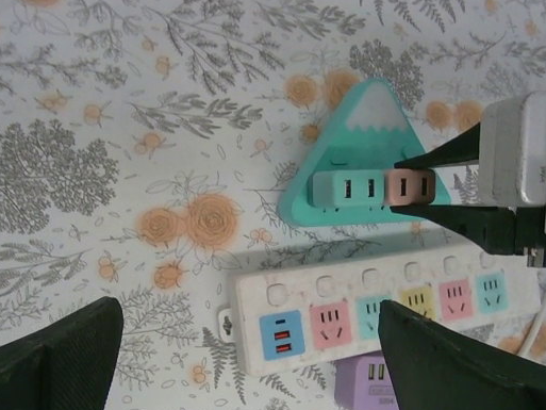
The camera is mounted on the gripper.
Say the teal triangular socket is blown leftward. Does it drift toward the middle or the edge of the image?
The middle.
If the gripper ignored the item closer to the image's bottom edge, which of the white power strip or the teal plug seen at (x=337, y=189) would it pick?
The teal plug.
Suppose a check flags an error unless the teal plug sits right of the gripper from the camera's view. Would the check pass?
Yes.
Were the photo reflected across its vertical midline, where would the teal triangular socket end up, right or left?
Left.
